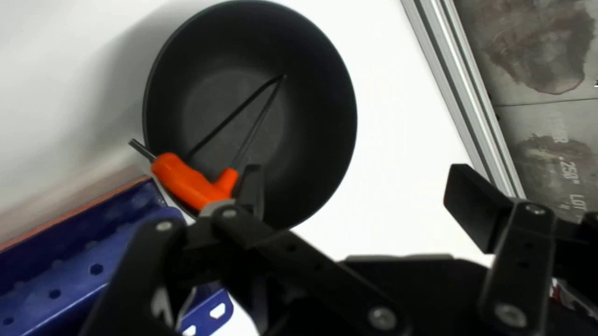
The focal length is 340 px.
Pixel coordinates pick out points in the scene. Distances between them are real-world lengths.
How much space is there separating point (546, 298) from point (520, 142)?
17.44 inches

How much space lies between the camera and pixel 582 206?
1.413ft

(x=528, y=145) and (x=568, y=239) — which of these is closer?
(x=568, y=239)

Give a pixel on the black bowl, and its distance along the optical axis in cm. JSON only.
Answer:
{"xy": [313, 117], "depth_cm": 33.2}

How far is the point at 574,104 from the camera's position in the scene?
14.60 inches

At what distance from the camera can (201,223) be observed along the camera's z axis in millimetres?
117

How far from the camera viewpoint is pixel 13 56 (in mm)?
239

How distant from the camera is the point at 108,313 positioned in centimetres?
7.5

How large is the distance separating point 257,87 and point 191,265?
9.50 inches

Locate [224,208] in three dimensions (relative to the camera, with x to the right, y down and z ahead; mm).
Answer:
(-26, 13, 116)

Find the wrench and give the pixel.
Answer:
[187, 181]

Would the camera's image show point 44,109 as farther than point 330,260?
Yes

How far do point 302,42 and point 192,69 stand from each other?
95mm

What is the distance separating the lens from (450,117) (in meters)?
0.46

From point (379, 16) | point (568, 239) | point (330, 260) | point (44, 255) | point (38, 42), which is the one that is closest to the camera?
point (330, 260)

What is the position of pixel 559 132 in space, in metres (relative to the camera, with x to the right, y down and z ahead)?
(0.302, -0.043, 0.400)

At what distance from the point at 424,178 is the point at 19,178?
41.7cm

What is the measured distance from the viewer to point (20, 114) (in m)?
0.24

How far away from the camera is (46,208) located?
0.25m
